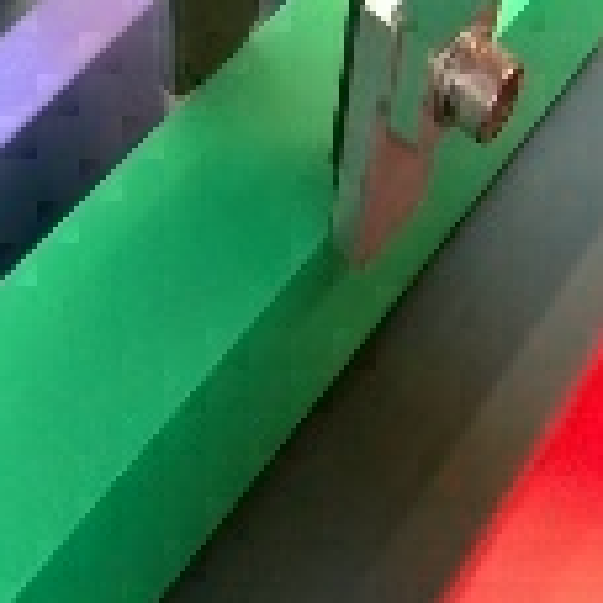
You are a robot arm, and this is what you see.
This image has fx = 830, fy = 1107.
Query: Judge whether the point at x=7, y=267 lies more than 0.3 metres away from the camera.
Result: No.
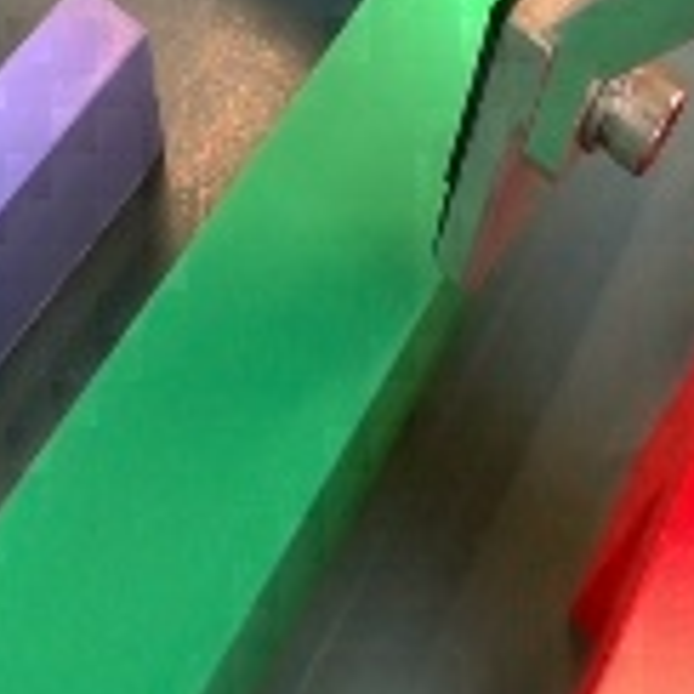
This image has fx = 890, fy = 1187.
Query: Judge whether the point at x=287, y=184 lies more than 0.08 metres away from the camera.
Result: Yes.
